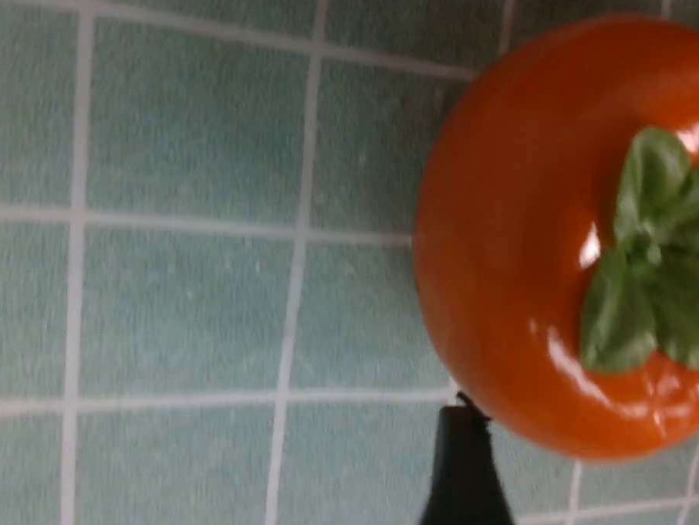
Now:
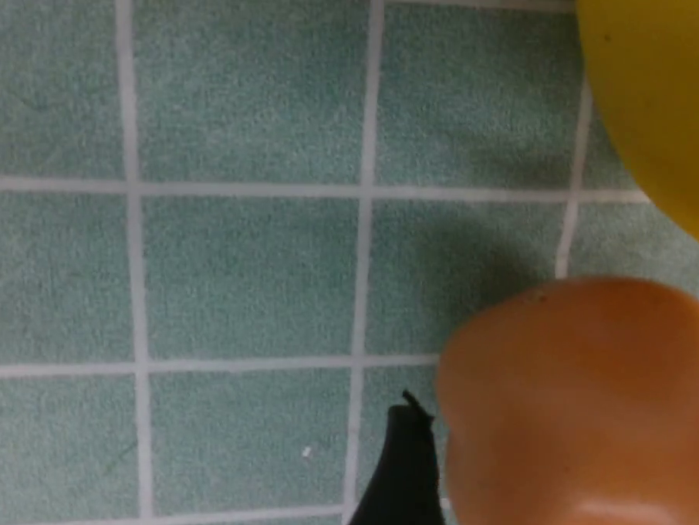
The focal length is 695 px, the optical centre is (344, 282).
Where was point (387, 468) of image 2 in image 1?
on the gripper
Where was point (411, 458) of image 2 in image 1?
on the gripper
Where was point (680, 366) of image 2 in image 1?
out of view
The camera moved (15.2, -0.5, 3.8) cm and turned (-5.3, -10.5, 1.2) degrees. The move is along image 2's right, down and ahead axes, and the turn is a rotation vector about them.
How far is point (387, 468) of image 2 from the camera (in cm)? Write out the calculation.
In image 1: it moves with the camera, so can't triangulate
Depth ≈ 9.2 cm
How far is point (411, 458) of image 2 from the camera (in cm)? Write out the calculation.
In image 1: it moves with the camera, so can't triangulate
Depth ≈ 9.4 cm
